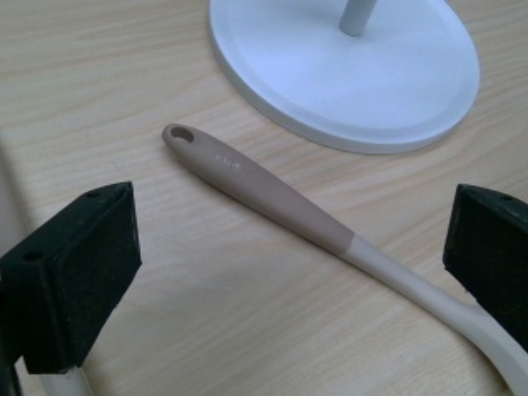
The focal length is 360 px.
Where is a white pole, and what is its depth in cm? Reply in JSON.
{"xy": [351, 22], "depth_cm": 25.7}
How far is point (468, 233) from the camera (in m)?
0.091
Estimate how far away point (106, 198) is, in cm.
8.7
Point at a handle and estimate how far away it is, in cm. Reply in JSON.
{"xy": [209, 157], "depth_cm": 19.4}
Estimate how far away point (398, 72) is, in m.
0.259
